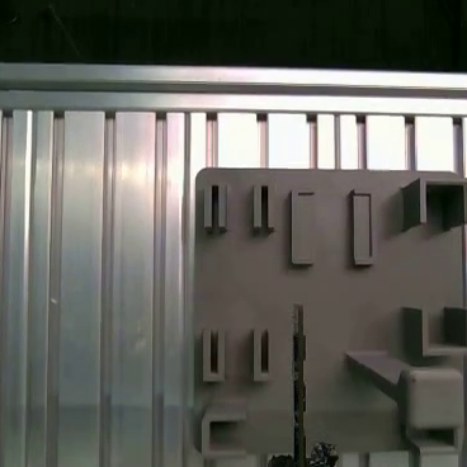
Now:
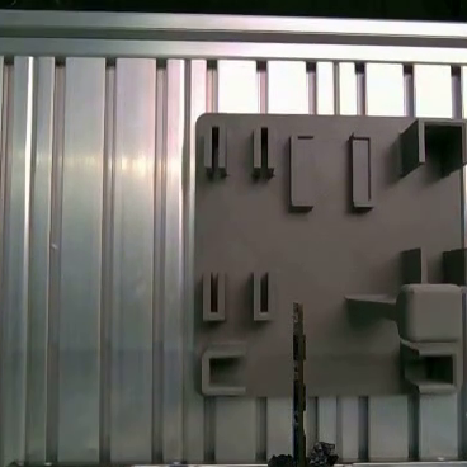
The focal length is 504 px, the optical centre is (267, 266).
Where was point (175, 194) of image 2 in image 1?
[175, 249]
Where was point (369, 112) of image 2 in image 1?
[370, 164]
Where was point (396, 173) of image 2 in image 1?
[397, 227]
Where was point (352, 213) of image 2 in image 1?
[352, 269]
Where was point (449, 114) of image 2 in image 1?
[451, 166]
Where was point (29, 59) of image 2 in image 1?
[28, 112]
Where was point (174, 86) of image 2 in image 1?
[174, 139]
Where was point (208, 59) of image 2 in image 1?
[208, 111]
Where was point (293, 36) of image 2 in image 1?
[294, 88]
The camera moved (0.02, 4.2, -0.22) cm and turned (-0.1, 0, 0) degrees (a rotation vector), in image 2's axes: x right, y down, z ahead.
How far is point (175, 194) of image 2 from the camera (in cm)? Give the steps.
Match in image 1: (175, 249)
Lens distortion: small
Corrected for the turn = (175, 249) rotated by (0.1, 0, 0) degrees = (175, 248)
Shift in y = 248 - 194 = 54 px
Pixels from centre = 248 - 266 = -18 px
Depth = (focal length · move down - pixels from centre · move ahead) / shift = (504 · 4.2 - (-18) · (-0.22)) / 54 = (2116.8 - 3.96) / 54 = 2112.84 / 54 = 39.1 cm
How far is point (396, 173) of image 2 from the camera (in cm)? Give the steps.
Match in image 1: (397, 227)
Lens distortion: small
Corrected for the turn = (397, 227) rotated by (0.1, 0, 0) degrees = (397, 226)
Shift in y = 226 - 173 = 53 px
Pixels from centre = 226 - 266 = -40 px
Depth = (focal length · move down - pixels from centre · move ahead) / shift = (504 · 4.2 - (-40) · (-0.22)) / 53 = (2116.8 - 8.8) / 53 = 2108 / 53 = 39.8 cm
